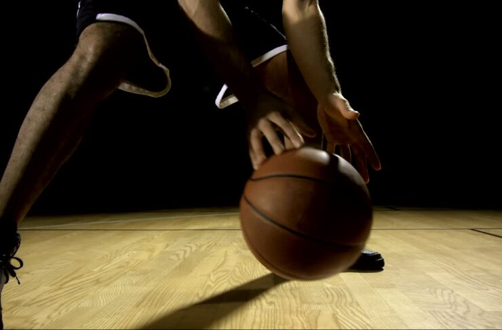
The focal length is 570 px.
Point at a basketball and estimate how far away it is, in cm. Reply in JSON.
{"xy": [306, 214], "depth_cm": 99.2}
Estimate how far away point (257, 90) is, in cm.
102.8
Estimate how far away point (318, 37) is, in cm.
132.4
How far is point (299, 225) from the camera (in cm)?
99.3
